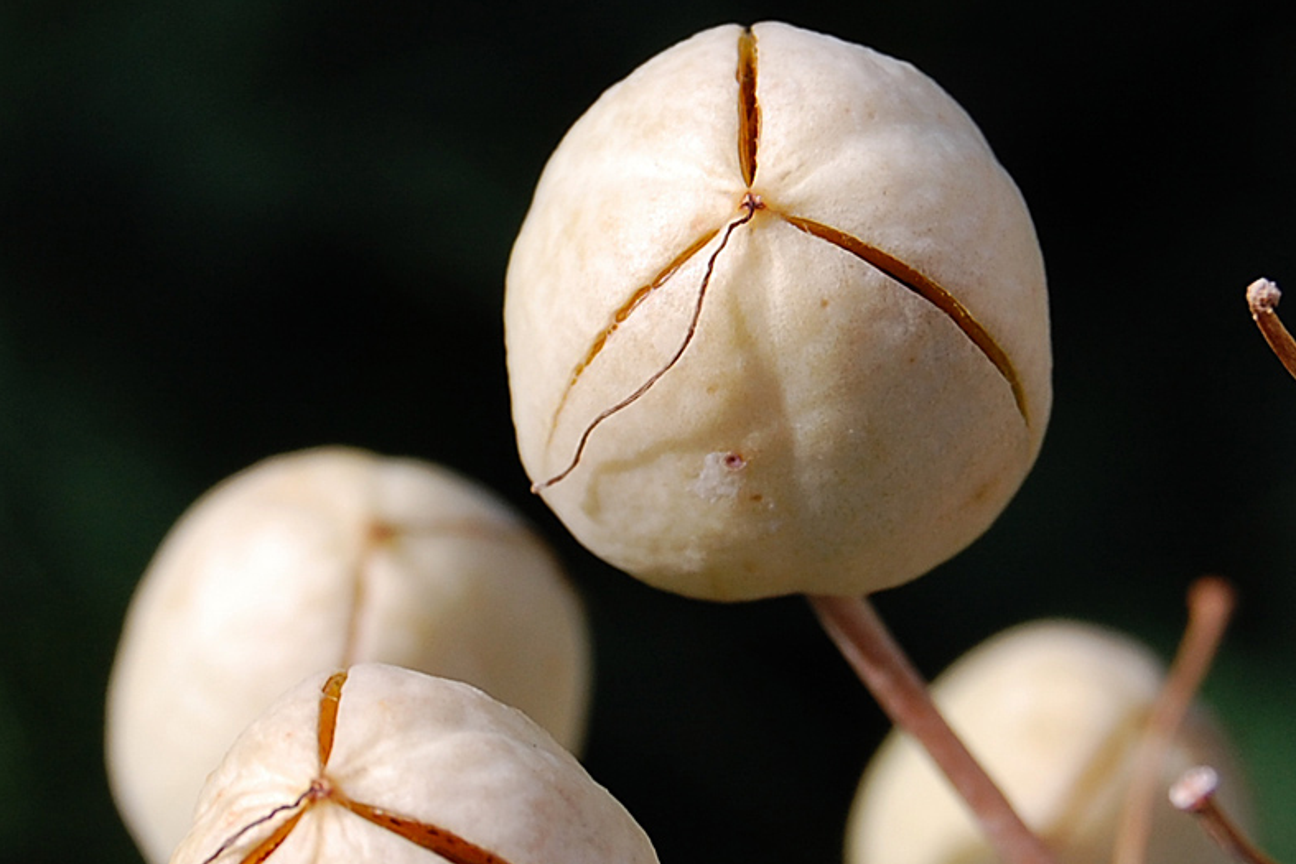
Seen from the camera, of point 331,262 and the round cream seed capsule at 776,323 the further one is point 331,262.
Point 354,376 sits 0.103 meters from the camera.
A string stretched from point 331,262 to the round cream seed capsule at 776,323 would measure 0.046 meters.
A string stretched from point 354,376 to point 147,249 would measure 0.009 meters.
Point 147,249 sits 0.098 meters from the camera.
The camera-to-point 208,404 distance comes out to 0.100 meters.
